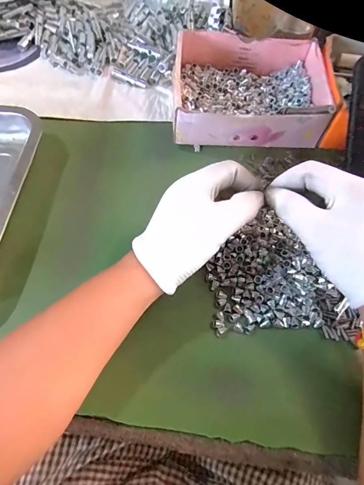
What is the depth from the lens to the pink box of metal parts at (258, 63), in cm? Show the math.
Edge pixels: (173, 90), (330, 90)
True size parallel to the image plane ≈ 19.2 cm
Size in the image = 330 - 173 = 157 px
Focal length ≈ 310 px
Depth = focal length · true size / size in the image = 310 · 19.2 / 157 = 37.9 cm
